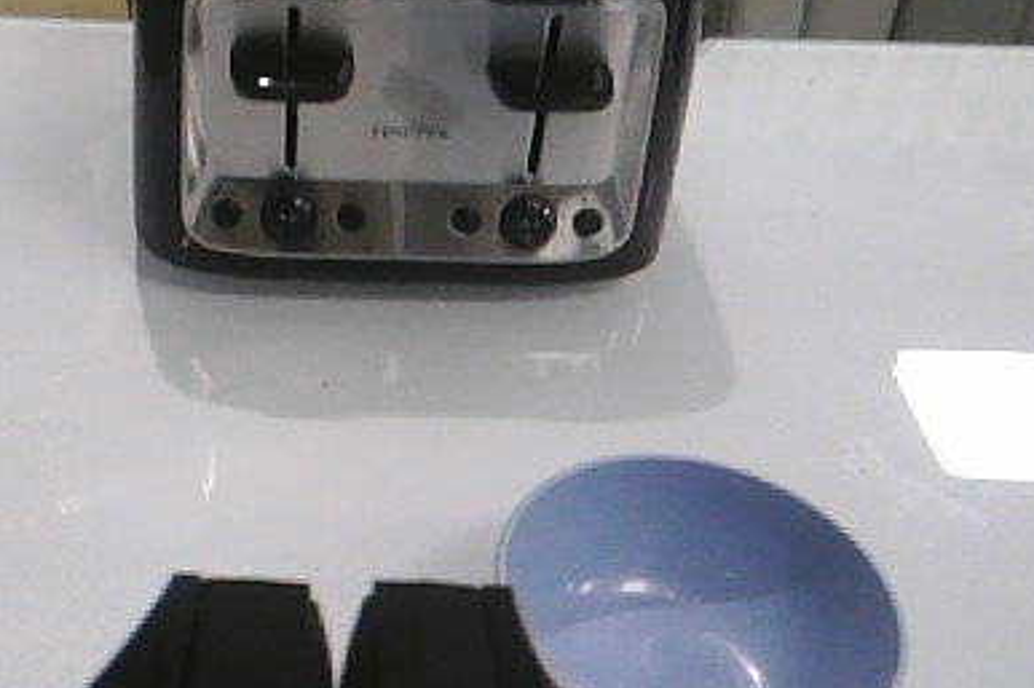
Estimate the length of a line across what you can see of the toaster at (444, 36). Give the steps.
Real size ≈ 24.8 cm
Opposite edges: (139, 31), (696, 41)
Size in the image = sqrt((696 - 139)^2 + (41 - 31)^2) = 557 px
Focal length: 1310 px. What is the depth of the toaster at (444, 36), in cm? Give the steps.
Distance = focal length * real size / size in the image = 1310 * 24.8 / 557 = 58.3 cm
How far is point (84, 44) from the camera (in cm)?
86.3
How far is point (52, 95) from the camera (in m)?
0.806
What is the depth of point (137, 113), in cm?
61.3
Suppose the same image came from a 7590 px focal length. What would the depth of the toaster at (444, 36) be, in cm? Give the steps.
Distance = focal length * real size / size in the image = 7590 * 24.8 / 557 = 337.9 cm
